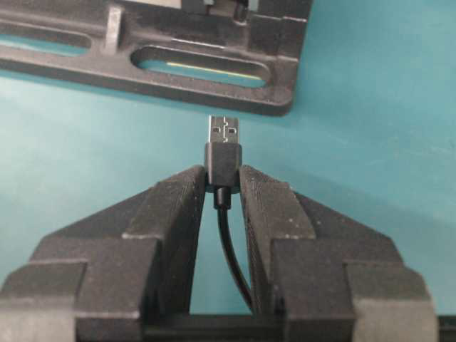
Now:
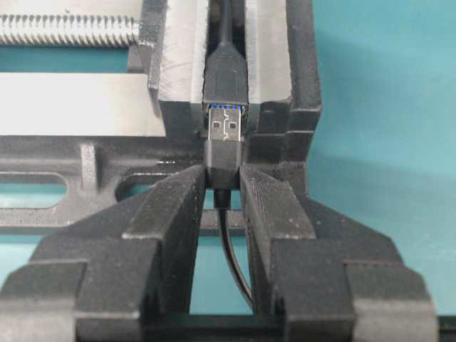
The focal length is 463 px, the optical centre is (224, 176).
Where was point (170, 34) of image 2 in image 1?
out of view
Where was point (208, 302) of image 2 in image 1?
[190, 148]
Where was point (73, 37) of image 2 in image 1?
out of view
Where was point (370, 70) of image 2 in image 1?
[378, 7]
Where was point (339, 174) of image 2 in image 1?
[329, 77]
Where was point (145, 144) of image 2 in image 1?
[163, 17]
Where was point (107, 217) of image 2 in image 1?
on the gripper
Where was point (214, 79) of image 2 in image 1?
out of view
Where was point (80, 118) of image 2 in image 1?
out of view
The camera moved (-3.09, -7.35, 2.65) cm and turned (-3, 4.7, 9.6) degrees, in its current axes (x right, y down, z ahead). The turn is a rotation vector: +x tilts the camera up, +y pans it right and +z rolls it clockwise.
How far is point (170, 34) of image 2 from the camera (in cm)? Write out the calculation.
Same point in image 1: out of view, so can't triangulate
Estimated depth ~ 19.5 cm
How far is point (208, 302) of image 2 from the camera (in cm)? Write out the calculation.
Same point in image 1: (190, 148)
Lens distortion: small
With the camera's turn undone = (190, 148) rotated by (3, -4.7, -9.6) degrees = (145, 133)
Parallax in y = 133 - 302 = -169 px
Pixels from centre = 133 - 176 = -43 px
Depth = (focal length * move down - pixels from centre * move ahead) / parallax = (463 * (-7.35) - (-43) * 2.65) / (-169) = (-3403.05 - (-113.95)) / (-169) = -3289.1 / (-169) = 19.5 cm
